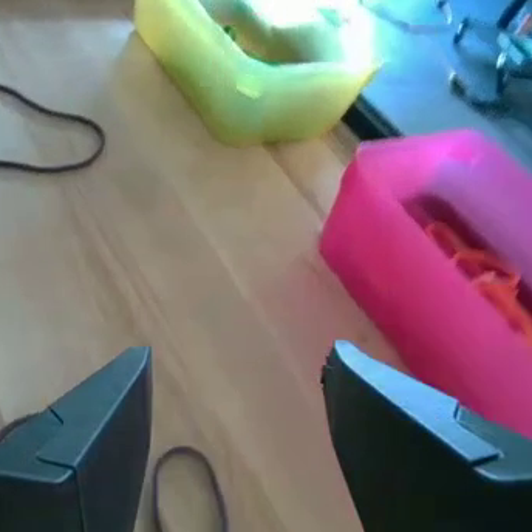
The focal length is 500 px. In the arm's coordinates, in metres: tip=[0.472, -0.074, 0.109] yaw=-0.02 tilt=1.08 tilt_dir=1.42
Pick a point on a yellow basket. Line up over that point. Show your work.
Yellow basket: at (277, 70)
Going straight down, the gripper lands at: (151, 510)
Error right in the picture ≈ 0.050 m
Error up in the picture ≈ 0.241 m
Picture right, in the arm's axes = (cos(yaw), sin(yaw)) = (cos(-0.02), sin(-0.02)) = (1.000, -0.020)
Picture up, in the arm's axes = (-sin(yaw), cos(yaw)) = (0.020, 1.000)
Move = error right * picture right + error up * picture up = 0.050 * (1.000, -0.020) + 0.241 * (0.020, 1.000) = (0.055, 0.240) m
New position = tip + move = (0.472, -0.074) + (0.055, 0.240) = (0.527, 0.166) m
Length of the move = sqrt(0.055^2 + 0.240^2) = 0.246 m
Lined up already (within 0.02 m)? 0.246 >= 0.02, so no
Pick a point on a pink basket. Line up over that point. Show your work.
Pink basket: at (439, 172)
Going straight down, the gripper lands at: (151, 510)
Error right in the picture ≈ 0.176 m
Error up in the picture ≈ 0.217 m
Picture right, in the arm's axes = (cos(yaw), sin(yaw)) = (cos(-0.02), sin(-0.02)) = (1.000, -0.020)
Picture up, in the arm's axes = (-sin(yaw), cos(yaw)) = (0.020, 1.000)
Move = error right * picture right + error up * picture up = 0.176 * (1.000, -0.020) + 0.217 * (0.020, 1.000) = (0.180, 0.213) m
New position = tip + move = (0.472, -0.074) + (0.180, 0.213) = (0.652, 0.139) m
Length of the move = sqrt(0.180^2 + 0.213^2) = 0.279 m
Lined up already (within 0.02 m)? 0.279 >= 0.02, so no
